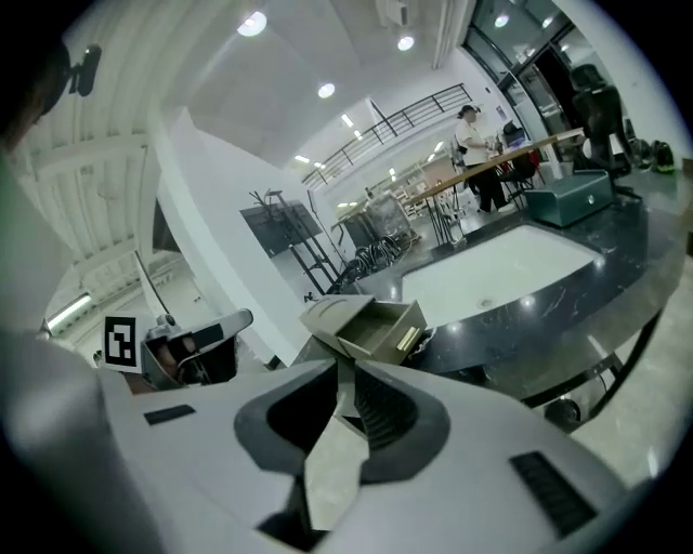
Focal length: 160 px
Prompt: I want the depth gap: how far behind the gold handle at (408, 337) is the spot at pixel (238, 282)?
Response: around 48.9 centimeters

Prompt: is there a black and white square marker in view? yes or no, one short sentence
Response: Yes, there's one on the left side of the image.

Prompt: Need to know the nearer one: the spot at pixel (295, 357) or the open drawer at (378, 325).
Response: the open drawer at (378, 325)

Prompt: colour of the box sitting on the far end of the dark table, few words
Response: dark green / teal

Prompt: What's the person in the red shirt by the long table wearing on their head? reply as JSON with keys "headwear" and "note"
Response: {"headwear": "dark cap or hat", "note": "the shirt is white, not red"}

